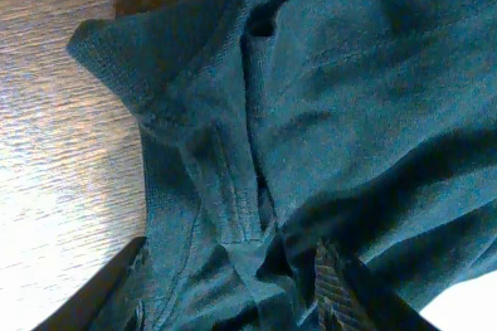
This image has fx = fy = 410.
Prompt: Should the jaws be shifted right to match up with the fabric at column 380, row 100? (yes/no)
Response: yes

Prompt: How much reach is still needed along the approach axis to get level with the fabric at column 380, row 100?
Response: 0.058 m

